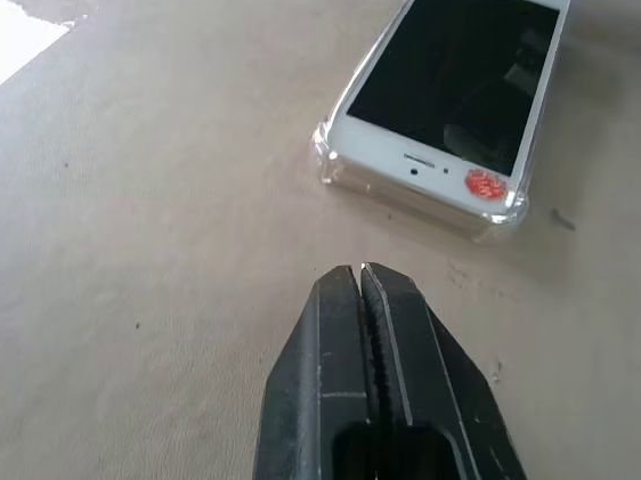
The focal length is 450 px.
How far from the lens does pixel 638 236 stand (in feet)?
0.435

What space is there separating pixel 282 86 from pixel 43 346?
10.5 cm

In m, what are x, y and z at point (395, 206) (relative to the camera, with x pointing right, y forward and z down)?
(0.022, 0.131, -0.010)

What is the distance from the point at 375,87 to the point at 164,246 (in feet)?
0.266

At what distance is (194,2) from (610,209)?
0.163 metres

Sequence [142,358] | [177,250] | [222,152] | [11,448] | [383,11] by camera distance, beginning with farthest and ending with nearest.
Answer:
[383,11] > [222,152] > [177,250] > [142,358] > [11,448]

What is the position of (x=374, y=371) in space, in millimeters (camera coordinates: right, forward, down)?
(9, 75, 22)

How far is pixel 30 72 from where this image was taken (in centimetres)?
17.0

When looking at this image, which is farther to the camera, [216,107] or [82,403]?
[216,107]

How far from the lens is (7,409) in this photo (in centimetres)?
9.8

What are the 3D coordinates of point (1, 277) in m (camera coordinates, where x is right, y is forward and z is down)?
(-0.087, 0.122, 0.010)

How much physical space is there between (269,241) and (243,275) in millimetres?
13

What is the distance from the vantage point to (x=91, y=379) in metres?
0.109

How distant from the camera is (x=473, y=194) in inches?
4.89

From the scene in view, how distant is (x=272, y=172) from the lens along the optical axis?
0.432 feet

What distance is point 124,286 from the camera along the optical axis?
4.85 inches

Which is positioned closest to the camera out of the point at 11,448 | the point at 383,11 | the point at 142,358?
the point at 11,448

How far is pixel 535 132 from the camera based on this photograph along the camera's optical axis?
139mm

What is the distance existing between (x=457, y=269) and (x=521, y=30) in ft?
0.336

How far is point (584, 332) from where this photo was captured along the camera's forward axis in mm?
114

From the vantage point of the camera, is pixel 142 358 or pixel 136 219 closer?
pixel 142 358

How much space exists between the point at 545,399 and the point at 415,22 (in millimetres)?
131

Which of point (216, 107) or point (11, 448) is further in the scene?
point (216, 107)
